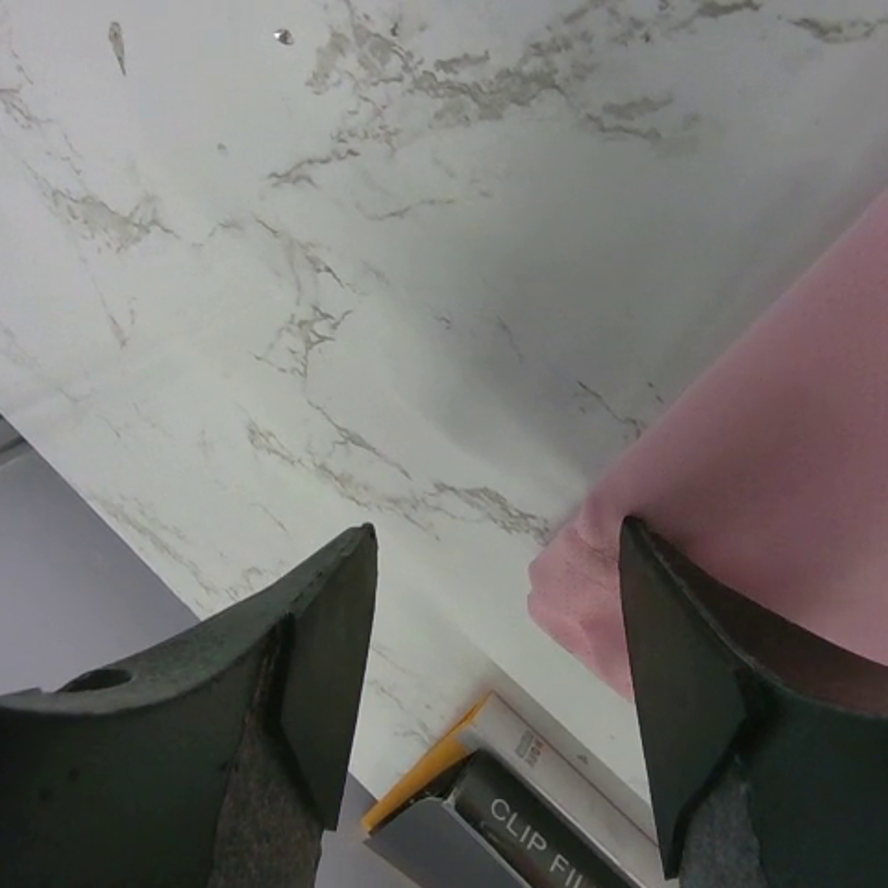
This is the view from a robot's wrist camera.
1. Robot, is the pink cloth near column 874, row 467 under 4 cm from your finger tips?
No.
